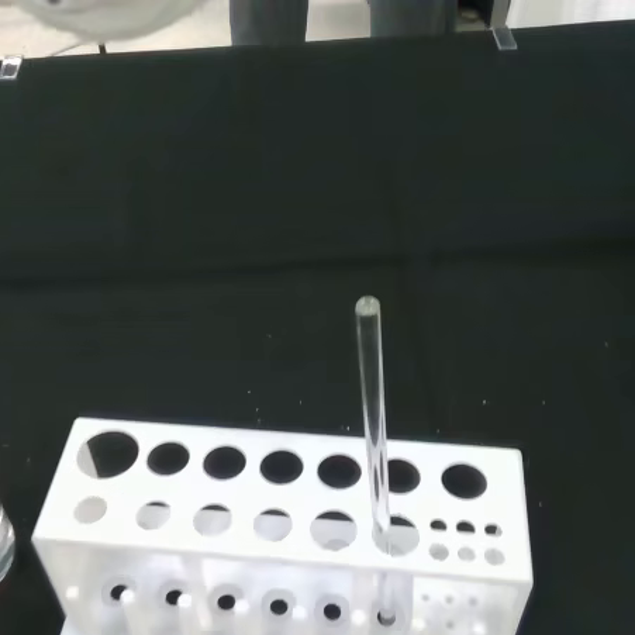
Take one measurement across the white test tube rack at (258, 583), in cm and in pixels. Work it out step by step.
Physical size: about 22.5 cm
Opposite edges: (35, 547), (528, 547)
Size in the image = 528 - 35 = 493 px
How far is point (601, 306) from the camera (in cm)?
61.2
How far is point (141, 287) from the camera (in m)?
0.641
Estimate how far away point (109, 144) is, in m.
0.769
